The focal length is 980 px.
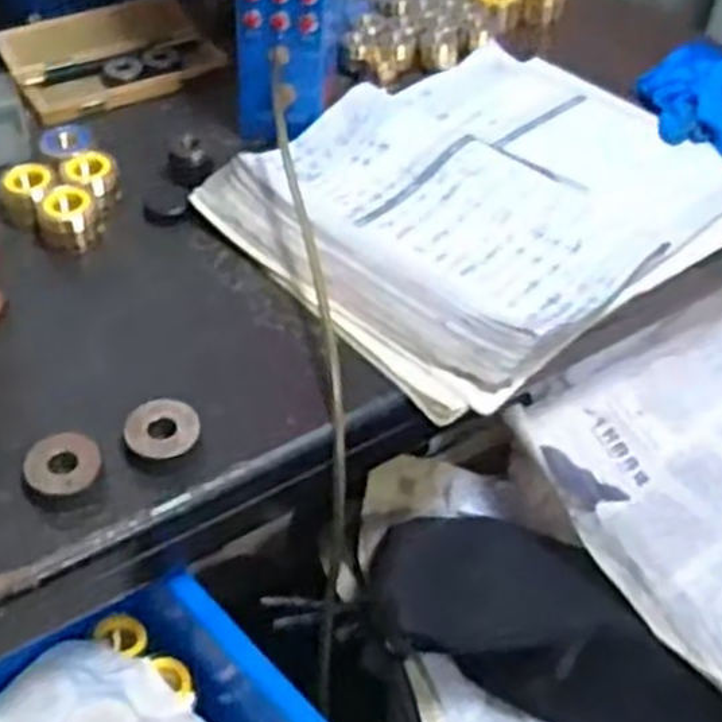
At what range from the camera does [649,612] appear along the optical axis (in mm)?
620

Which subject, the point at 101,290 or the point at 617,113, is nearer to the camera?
the point at 101,290

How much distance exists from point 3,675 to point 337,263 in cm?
32.0

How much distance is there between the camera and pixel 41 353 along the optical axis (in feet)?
1.883

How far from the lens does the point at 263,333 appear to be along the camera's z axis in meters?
0.593

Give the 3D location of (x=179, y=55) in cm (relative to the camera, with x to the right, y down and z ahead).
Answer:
(-15.1, -25.6, 79.5)

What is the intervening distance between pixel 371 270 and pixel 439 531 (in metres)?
0.174

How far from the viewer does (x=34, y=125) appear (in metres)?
0.723

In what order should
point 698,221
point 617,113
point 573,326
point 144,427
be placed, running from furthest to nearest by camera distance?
point 617,113, point 698,221, point 573,326, point 144,427

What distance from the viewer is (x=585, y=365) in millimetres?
741

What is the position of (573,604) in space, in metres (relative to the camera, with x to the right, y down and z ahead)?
(0.124, 0.144, 0.617)

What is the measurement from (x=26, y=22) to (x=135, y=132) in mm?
203

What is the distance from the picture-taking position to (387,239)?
64.7 centimetres

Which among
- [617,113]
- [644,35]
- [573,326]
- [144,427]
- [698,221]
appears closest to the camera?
[144,427]

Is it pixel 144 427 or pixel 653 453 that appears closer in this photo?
pixel 144 427

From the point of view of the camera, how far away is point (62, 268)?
0.629m

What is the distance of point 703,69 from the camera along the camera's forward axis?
31.19 inches

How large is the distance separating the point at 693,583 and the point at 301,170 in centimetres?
37.5

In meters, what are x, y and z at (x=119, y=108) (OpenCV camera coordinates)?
(-0.192, -0.202, 0.754)

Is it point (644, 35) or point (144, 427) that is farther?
point (644, 35)

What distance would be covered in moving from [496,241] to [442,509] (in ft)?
0.640

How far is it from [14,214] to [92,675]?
0.310 meters

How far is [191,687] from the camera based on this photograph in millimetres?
569
